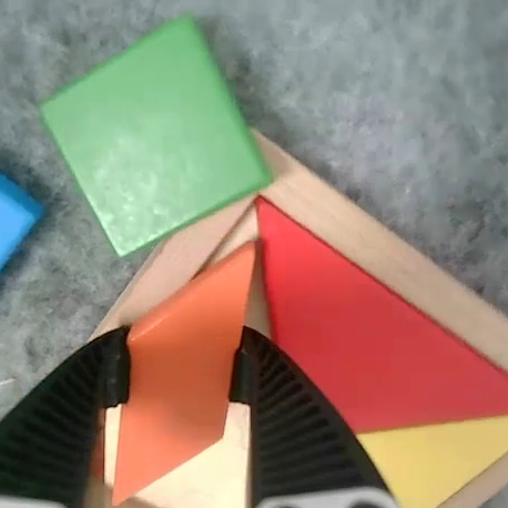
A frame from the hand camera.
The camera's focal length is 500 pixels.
If a horizontal line sweeps down the photo from its top edge, which would it touch first, the green square or the red triangle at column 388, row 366?
A) the green square B) the red triangle
A) the green square
Setting something down next to the red triangle but not between the red triangle and the green square, which side of the red triangle should it go, right or left?
A) right B) left
A) right
If the green square stays put and the red triangle is nudged so they touch, which way is the red triangle nudged, right or left, as the camera sees it?
A) right B) left
B) left
Scanning this photo from bottom to top, which of the red triangle or the green square do you reach last?
A) the red triangle B) the green square
B) the green square
